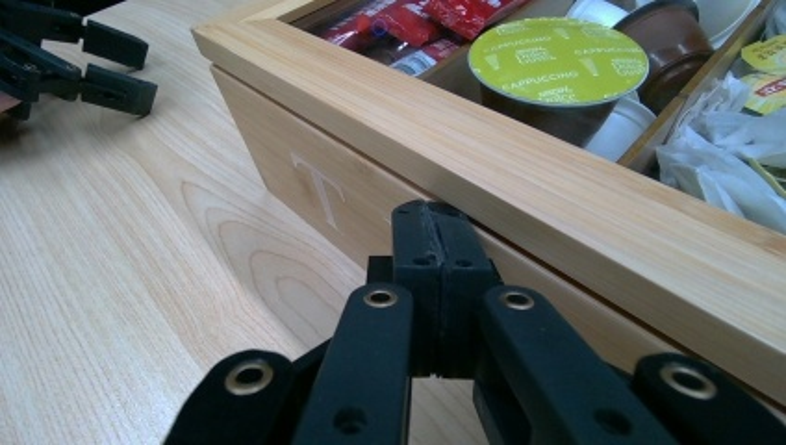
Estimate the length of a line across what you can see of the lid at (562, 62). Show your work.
Real span ≈ 5.2 cm
Endpoints: (469, 62), (647, 62)
Span in the image = 647 - 469 = 178 px
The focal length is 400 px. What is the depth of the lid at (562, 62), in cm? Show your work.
Depth = focal length * real span / span in the image = 400 * 5.2 / 178 = 11.7 cm
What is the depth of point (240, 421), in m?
0.05
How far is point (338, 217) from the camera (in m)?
0.16
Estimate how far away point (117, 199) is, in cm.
22.8
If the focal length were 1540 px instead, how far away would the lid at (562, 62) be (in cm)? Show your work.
Depth = focal length * real span / span in the image = 1540 * 5.2 / 178 = 45.0 cm
